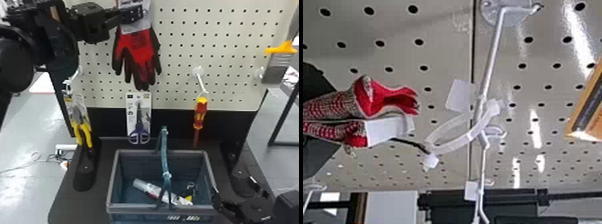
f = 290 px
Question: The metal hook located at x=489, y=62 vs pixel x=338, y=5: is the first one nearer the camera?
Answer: Yes

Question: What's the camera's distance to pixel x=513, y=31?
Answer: 211 mm

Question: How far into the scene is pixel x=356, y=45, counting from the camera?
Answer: 221 mm

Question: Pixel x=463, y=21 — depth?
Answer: 204 mm

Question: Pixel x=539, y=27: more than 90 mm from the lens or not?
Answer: Yes

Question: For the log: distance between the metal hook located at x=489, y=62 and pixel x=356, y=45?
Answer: 110 mm

